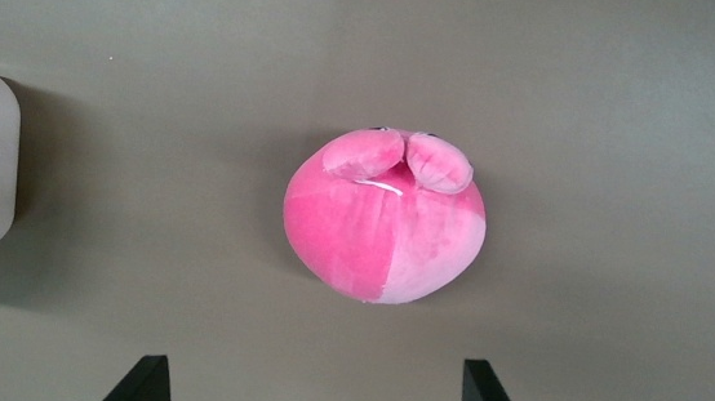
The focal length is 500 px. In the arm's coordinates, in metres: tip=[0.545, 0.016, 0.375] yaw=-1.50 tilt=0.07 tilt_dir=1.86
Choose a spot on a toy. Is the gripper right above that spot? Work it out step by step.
Toy: pixel (385, 218)
Where the gripper would land: (358, 224)
Gap right in the picture ≈ 0.021 m
Gap up in the picture ≈ 0.005 m
Picture right, in the arm's axes = (cos(yaw), sin(yaw)) = (cos(-1.50), sin(-1.50)) = (0.071, -0.997)
Picture up, in the arm's axes = (-sin(yaw), cos(yaw)) = (0.997, 0.071)
Move = gap right × picture right + gap up × picture up = 0.021 × (0.071, -0.997) + 0.005 × (0.997, 0.071) = (0.006, -0.021) m
Target = tip + move = (0.545, 0.016) + (0.006, -0.021) = (0.551, -0.005) m
Length of the move = √(0.006² + (-0.021)²) = 0.022 m
Lined up (within 0.02 m)? 0.022 ≥ 0.02, so no
